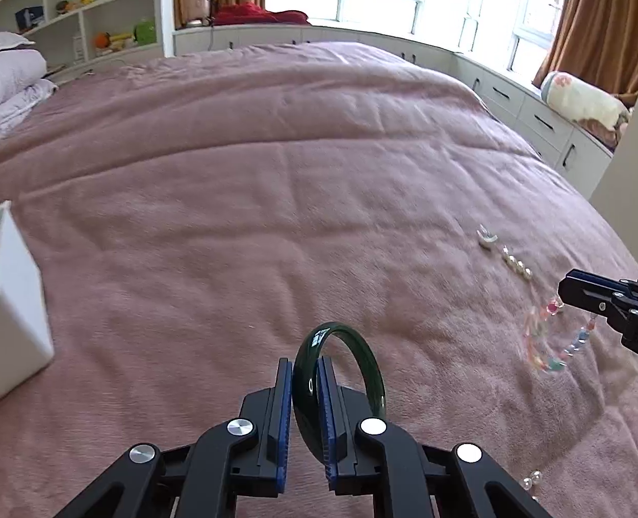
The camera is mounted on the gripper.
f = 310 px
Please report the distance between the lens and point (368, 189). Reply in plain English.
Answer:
Maybe 36.6cm.
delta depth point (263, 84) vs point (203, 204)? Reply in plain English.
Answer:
Around 22.5cm, I think.
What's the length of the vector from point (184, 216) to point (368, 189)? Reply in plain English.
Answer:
~21.2cm
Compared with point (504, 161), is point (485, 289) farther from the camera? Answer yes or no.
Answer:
No.
